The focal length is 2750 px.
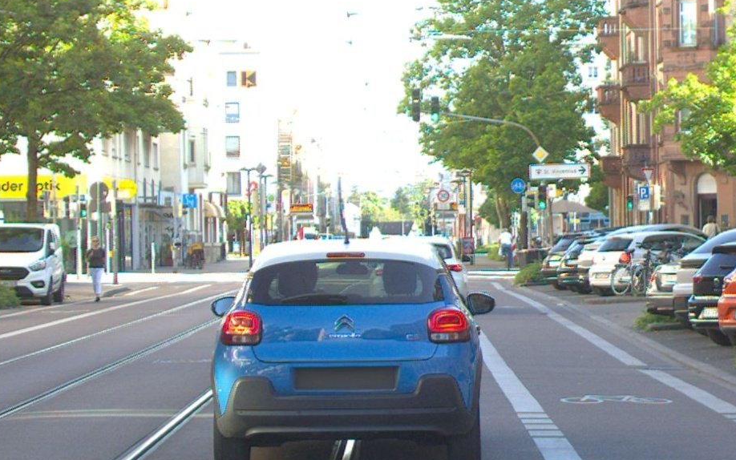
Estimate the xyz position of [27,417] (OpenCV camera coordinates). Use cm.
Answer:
(-276, 152, 2235)

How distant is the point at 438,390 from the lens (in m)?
16.5

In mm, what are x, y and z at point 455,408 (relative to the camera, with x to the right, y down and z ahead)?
(531, 1066, 16534)

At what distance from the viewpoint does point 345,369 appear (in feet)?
54.2

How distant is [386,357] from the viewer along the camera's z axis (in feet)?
54.0

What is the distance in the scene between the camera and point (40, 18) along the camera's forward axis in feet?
233

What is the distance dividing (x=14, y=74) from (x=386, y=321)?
4573cm

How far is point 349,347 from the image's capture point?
1652 cm

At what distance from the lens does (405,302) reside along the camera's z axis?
16.6 m

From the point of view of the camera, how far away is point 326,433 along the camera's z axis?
54.6 ft

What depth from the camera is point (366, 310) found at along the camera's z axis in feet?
54.3

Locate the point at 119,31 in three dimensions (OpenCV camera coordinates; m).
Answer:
(-5.49, -4.34, 60.80)

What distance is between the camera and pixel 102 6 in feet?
201
